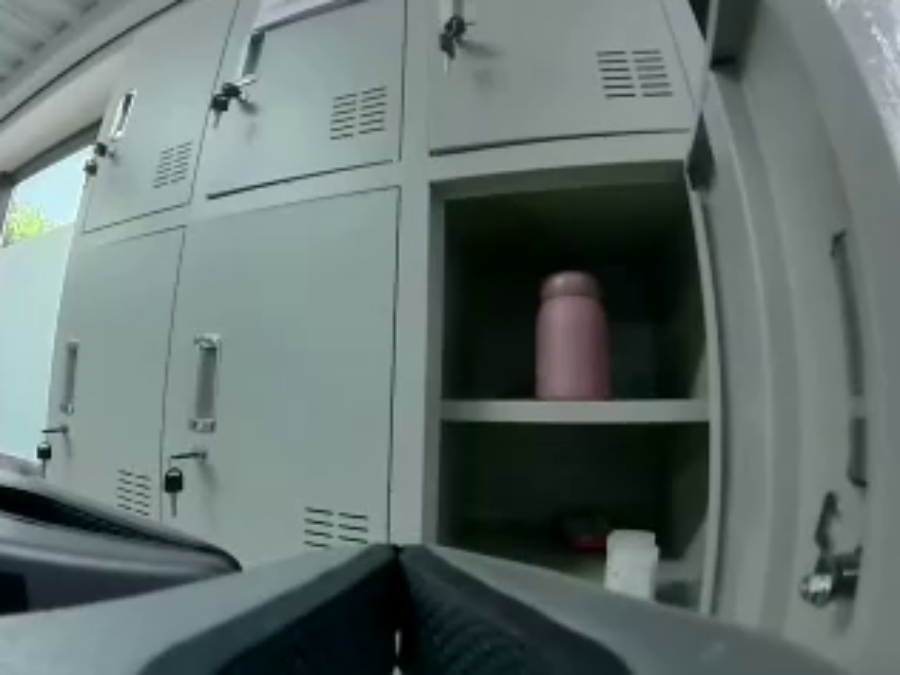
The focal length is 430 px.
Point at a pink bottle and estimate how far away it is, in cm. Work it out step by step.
Position in the image: (568, 334)
Endpoints: (536, 336), (608, 336)
Size in the image = 608 - 536 = 72 px
True size ≈ 7.3 cm
Depth = focal length · true size / size in the image = 430 · 7.3 / 72 = 43.6 cm
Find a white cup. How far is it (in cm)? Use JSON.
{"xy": [628, 562], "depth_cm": 32.4}
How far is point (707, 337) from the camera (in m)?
0.309
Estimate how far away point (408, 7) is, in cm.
46.5
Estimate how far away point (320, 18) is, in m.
0.510
